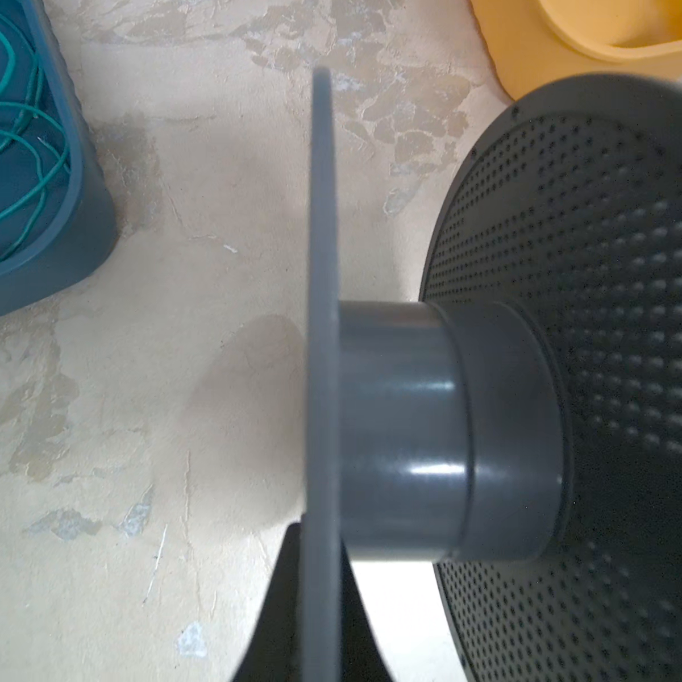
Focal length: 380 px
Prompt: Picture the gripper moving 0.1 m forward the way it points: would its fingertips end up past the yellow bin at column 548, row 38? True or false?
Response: False

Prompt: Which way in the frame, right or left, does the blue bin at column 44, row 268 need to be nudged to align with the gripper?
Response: Right

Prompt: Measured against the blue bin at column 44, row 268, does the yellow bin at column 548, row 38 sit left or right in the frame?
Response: Right

